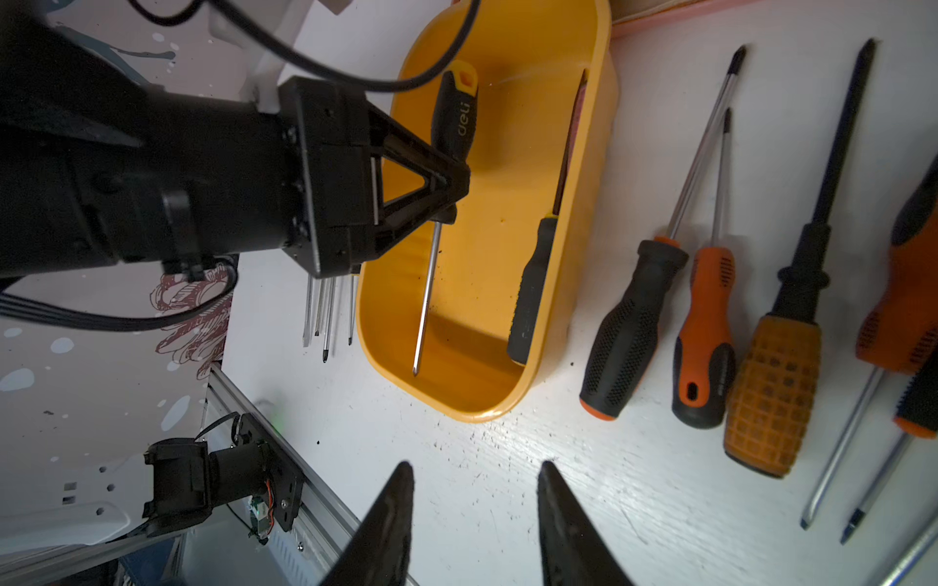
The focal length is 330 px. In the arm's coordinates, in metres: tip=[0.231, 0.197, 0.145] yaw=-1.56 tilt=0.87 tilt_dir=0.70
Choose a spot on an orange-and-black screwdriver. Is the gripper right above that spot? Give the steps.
Orange-and-black screwdriver: at (705, 357)
Spot straight below the gripper: (592, 416)
Gap right in the image ≈ 0.054 m
Gap up in the image ≈ 0.031 m
Image right, in the arm's axes = (cos(yaw), sin(yaw)) = (cos(-1.56), sin(-1.56)) = (0.011, -1.000)
Image up, in the arm's axes = (-sin(yaw), cos(yaw)) = (1.000, 0.011)
Move = gap right · image right + gap up · image up = 0.054 · (0.011, -1.000) + 0.031 · (1.000, 0.011) = (0.032, -0.054) m
New position = tip + move = (0.231, 0.197) + (0.032, -0.054) = (0.263, 0.143) m
Distance to move = √(0.032² + (-0.054)²) = 0.063 m
Lined up (within 0.02 m)? 0.063 ≥ 0.02, so no
